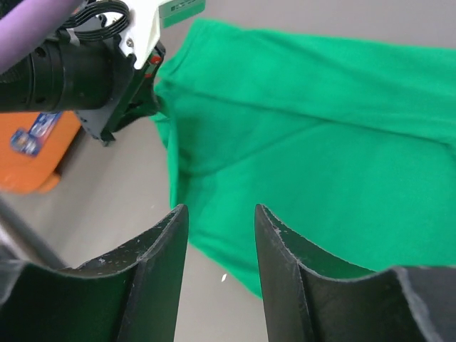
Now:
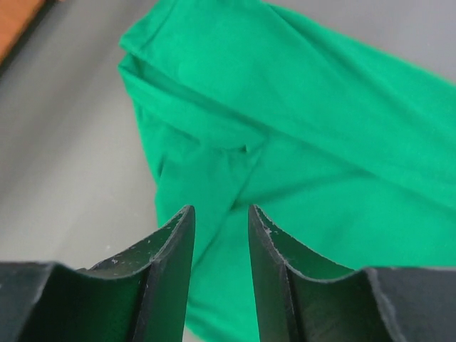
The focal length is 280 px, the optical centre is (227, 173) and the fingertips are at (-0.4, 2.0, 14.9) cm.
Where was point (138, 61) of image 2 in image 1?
[167, 83]
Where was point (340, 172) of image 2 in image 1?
[308, 124]
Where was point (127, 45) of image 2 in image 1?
[160, 75]
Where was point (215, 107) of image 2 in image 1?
[218, 101]
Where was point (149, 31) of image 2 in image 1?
[174, 65]
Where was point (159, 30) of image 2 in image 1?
[182, 63]
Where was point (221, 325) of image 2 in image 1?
[226, 249]
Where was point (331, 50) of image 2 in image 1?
[294, 46]
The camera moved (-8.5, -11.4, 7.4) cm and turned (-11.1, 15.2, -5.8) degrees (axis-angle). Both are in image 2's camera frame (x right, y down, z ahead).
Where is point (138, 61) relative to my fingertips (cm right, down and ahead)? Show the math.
Same point in image 1: (167, 83)
Lens distortion: small
Corrected for the turn = (167, 83) rotated by (11.1, -15.2, 5.8) degrees = (87, -6)
Shift in y = -6 − 61 = -67 px
Pixels from centre = -6 − 173 = -179 px
Depth = (focal length × move down − pixels from centre × move ahead) / shift = (280 × (-11.4) − (-179) × 7.4) / (-67) = (-3192 − (-1324.6)) / (-67) = -1867.4 / (-67) = 27.9 cm
Right of the camera = (x − centre x) × depth / focal length = (138 − 227) × 27.9 / 280 = -8.9 cm
Down from the camera = (y − centre y) × depth / focal length = (61 − 173) × 27.9 / 280 = -11.2 cm
Offset = (right, down, depth) − fingertips = (-8.9, -11.2, 27.9) − (-0.4, 2.0, 14.9) = (-8.5, -13.2, 13.0) cm
Between the fingers? no
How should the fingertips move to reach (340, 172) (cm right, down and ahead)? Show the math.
Same point in image 1: (308, 124)
Lens distortion: small
Corrected for the turn = (308, 124) rotated by (11.1, -15.2, 5.8) degrees = (241, 74)
Shift in x = 241 − 340 = -99 px
Pixels from centre = 241 − 227 = 14 px
Depth = (focal length × move right − pixels from centre × move ahead) / shift = (280 × (-8.5) − 14 × 7.4) / (-99) = (-2380 − 103.6) / (-99) = -2483.6 / (-99) = 25.1 cm
Right of the camera = (x − centre x) × depth / focal length = (340 − 227) × 25.1 / 280 = 10.1 cm
Down from the camera = (y − centre y) × depth / focal length = (172 − 173) × 25.1 / 280 = -0.1 cm
Offset = (right, down, depth) − fingertips = (10.1, -0.1, 25.1) − (-0.4, 2.0, 14.9) = (10.5, -2.1, 10.2) cm
Between the fingers? no
